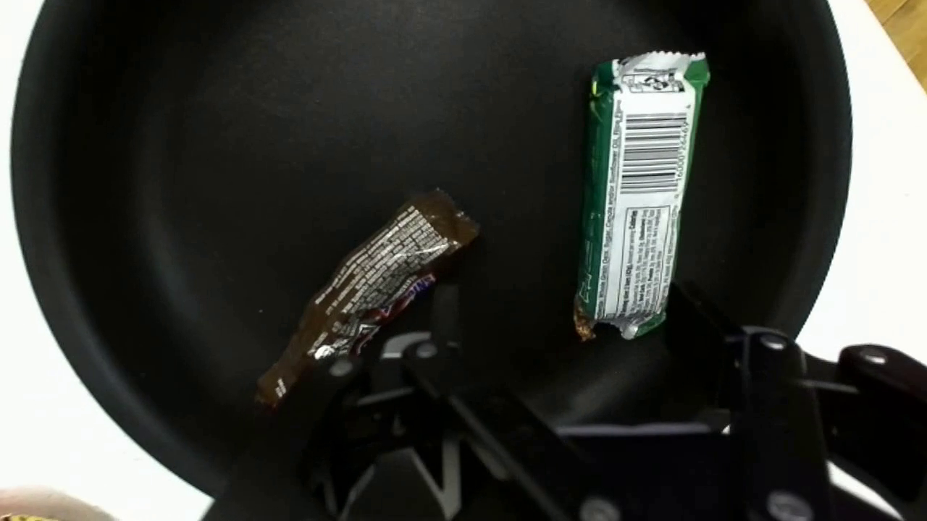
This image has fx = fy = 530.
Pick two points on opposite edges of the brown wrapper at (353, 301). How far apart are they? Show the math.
Real size: about 11.5 cm
Edges: (257, 389), (458, 207)
Size in the image = sqrt((458 - 257)^2 + (389 - 207)^2) = 271 px
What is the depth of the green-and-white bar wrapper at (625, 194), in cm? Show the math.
Real size: about 3.8 cm
Edges: (586, 191), (682, 199)
Size in the image = sqrt((682 - 586)^2 + (199 - 191)^2) = 96 px
Distance from the camera = focal length * real size / size in the image = 530 * 3.8 / 96 = 21.0 cm
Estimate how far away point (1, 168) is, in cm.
21.0
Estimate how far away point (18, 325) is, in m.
0.237
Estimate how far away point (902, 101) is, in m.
0.246
